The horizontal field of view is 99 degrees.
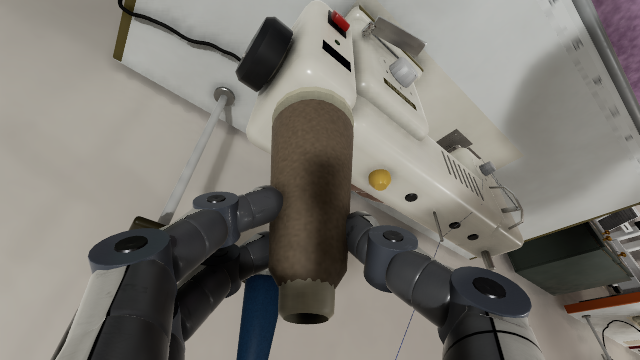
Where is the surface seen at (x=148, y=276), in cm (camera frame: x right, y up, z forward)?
(-3.8, -2.1, 6.1)

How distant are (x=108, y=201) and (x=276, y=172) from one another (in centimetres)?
38.6

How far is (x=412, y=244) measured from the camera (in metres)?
0.10

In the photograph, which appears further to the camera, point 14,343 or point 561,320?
point 561,320

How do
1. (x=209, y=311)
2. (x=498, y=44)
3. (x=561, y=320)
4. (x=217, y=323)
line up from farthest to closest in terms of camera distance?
(x=561, y=320), (x=498, y=44), (x=217, y=323), (x=209, y=311)

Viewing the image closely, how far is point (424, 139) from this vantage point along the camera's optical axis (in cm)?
36.7

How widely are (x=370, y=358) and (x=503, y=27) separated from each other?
630mm

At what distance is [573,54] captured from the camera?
45.2cm

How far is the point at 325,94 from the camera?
6.05 inches

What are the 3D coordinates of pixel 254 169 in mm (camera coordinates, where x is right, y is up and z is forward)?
(-143, 23, 600)

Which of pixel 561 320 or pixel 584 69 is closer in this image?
pixel 584 69

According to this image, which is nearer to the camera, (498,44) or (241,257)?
(241,257)

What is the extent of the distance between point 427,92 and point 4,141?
2.094 ft

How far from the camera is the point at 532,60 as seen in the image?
0.46 meters

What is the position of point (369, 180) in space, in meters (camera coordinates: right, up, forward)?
(0.058, -0.001, 0.320)

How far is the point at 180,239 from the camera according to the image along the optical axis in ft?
0.26

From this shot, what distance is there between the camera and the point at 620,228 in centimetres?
217.1

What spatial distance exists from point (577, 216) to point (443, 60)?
2.280ft

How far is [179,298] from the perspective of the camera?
0.09 meters

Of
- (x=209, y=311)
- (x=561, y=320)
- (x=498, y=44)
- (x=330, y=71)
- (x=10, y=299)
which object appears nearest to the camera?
(x=209, y=311)

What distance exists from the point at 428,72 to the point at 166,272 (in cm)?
52.3

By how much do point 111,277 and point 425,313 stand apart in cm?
8.4

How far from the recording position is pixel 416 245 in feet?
0.32
